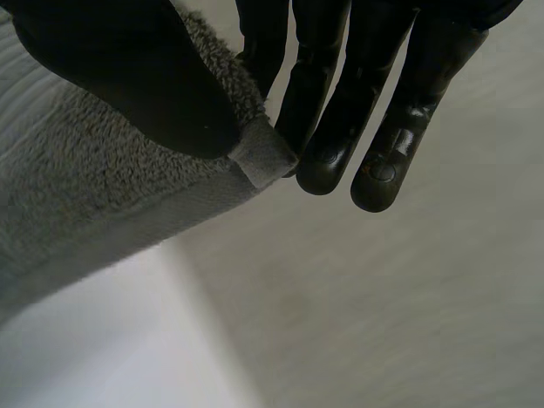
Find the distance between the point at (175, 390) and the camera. ~49.0 cm
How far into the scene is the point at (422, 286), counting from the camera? ~54.3 cm
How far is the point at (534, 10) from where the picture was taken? ~49.9 cm
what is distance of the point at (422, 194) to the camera ~53.7 cm
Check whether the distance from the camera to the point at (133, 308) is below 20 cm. No
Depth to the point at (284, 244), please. ~58.0 cm
